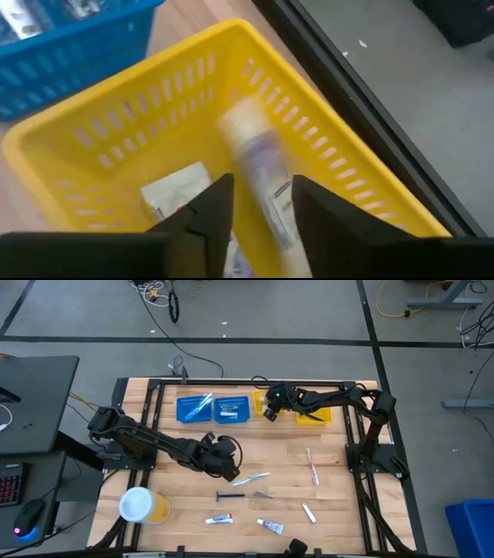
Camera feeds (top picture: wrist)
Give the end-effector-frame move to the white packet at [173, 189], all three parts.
Left: 4.6 cm, down: 1.2 cm, forward: 1.4 cm.
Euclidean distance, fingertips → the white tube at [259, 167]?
3.4 cm.
